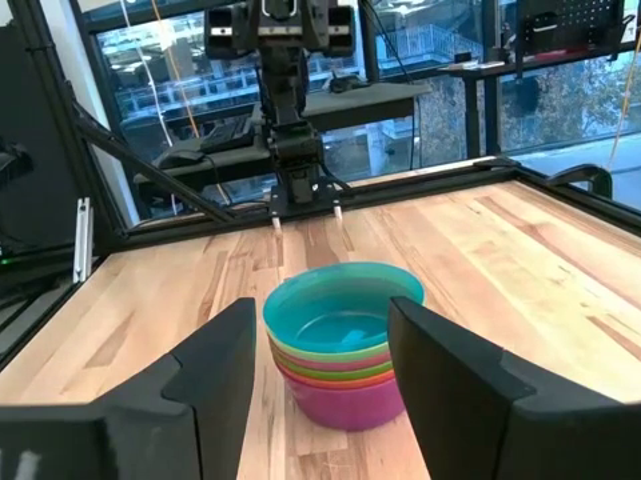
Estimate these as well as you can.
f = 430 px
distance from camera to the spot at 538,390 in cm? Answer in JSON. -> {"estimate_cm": 6.4}
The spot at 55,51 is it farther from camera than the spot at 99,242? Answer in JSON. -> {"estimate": false}
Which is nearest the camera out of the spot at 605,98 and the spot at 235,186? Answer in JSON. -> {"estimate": "spot at 235,186"}
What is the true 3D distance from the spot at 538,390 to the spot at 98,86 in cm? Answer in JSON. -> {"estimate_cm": 390.4}
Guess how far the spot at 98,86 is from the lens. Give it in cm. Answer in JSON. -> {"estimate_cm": 329.7}
